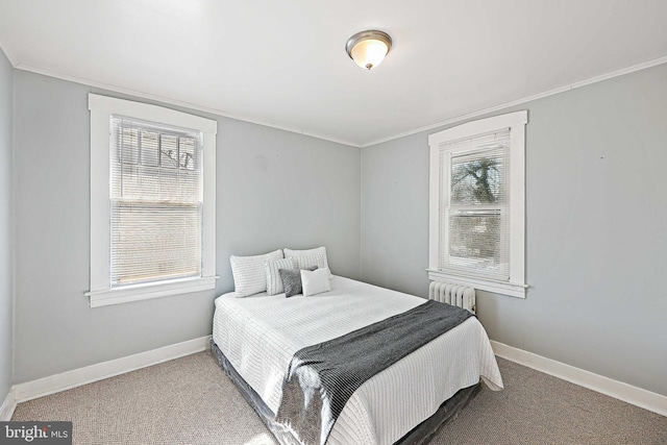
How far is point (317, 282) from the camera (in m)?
2.979
